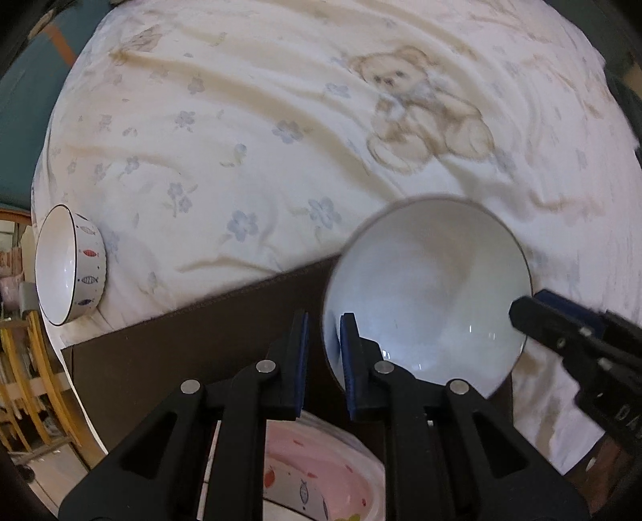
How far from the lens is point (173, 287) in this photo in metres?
0.17

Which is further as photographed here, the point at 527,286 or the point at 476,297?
the point at 476,297

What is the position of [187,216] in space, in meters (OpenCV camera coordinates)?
(-0.105, -0.032, 0.170)

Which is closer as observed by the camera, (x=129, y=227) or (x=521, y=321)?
(x=521, y=321)

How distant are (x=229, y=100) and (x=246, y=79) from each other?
0.02 m

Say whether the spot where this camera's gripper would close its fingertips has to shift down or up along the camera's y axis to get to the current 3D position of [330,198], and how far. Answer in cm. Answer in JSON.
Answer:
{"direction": "up", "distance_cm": 7.5}

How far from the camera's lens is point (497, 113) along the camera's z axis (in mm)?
143

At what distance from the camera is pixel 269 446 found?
13.1 centimetres

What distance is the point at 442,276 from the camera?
133 mm

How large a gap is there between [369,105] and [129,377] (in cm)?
32.5

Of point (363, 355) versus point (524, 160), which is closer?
point (363, 355)

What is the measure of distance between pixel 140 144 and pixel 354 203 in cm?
21.6

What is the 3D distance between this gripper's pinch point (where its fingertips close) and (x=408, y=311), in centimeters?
5.1

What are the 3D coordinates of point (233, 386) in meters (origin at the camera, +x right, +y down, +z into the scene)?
(-0.028, 0.040, 0.066)

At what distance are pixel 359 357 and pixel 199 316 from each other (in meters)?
0.13

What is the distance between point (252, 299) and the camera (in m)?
0.16

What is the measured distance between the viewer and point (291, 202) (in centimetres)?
16.6

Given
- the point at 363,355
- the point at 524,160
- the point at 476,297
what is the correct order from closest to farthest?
the point at 363,355 < the point at 476,297 < the point at 524,160

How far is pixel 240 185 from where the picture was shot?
169 millimetres

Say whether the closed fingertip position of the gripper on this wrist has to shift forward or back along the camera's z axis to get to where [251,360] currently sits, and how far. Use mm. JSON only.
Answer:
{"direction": "forward", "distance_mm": 28}

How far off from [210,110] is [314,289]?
178 mm

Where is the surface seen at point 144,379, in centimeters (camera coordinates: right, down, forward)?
(-16.2, 11.1, 16.0)

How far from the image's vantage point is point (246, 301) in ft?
0.53

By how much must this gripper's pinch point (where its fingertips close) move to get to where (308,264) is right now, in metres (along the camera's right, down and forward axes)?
(-0.009, -0.030, 0.032)

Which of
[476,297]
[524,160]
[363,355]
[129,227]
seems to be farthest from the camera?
[129,227]

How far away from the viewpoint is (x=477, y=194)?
15.3 centimetres

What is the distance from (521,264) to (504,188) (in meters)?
0.08
